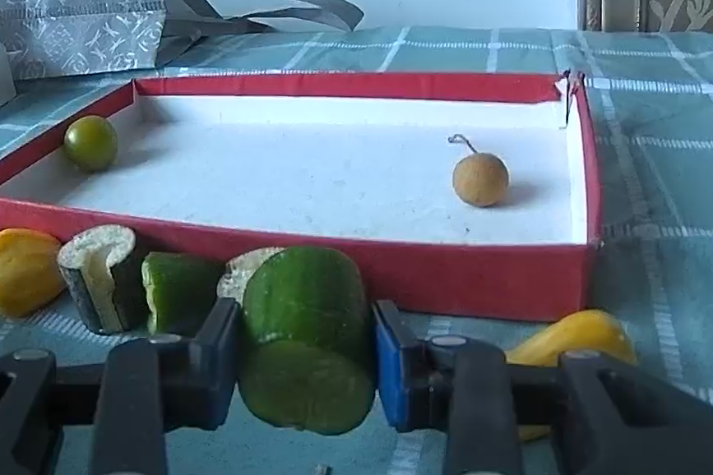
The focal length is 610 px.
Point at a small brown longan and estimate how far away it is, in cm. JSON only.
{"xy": [479, 179], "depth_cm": 27.7}
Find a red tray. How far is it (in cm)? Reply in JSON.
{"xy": [243, 235], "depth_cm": 23.0}
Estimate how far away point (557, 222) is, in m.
0.265
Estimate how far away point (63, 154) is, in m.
0.378
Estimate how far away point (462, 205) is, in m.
0.291
